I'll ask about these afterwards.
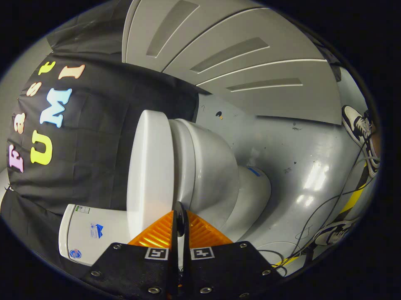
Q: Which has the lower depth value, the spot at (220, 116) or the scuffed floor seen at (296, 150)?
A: the scuffed floor seen at (296, 150)
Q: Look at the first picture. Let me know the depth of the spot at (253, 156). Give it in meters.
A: around 0.630 metres
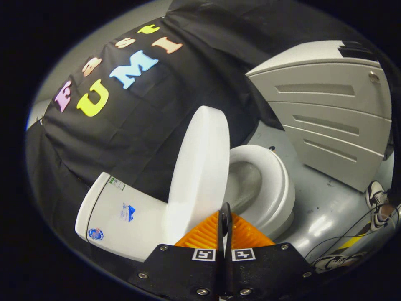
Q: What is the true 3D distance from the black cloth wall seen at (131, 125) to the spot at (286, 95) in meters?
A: around 1.026 metres
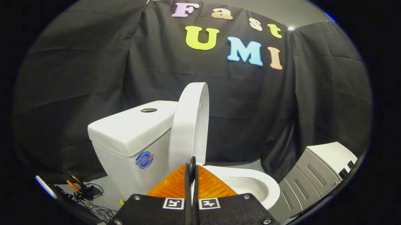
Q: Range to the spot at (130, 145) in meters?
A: around 0.189 metres
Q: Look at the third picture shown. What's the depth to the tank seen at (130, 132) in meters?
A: around 0.212 metres
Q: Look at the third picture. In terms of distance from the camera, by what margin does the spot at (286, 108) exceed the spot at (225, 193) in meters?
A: around 0.972 metres
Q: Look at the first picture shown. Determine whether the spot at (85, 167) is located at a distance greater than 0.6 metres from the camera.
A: yes
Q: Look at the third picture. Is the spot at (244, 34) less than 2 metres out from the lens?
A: yes
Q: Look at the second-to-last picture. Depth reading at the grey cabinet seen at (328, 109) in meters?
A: around 0.193 metres
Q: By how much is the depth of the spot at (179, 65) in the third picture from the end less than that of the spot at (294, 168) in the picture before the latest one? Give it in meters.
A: 0.395 metres
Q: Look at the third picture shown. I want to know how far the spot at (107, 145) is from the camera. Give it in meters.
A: around 0.188 metres
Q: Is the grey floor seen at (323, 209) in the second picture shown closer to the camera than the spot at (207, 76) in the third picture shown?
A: yes
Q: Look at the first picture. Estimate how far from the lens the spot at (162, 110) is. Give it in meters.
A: around 1.081 metres
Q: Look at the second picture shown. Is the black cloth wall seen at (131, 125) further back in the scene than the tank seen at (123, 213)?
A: yes
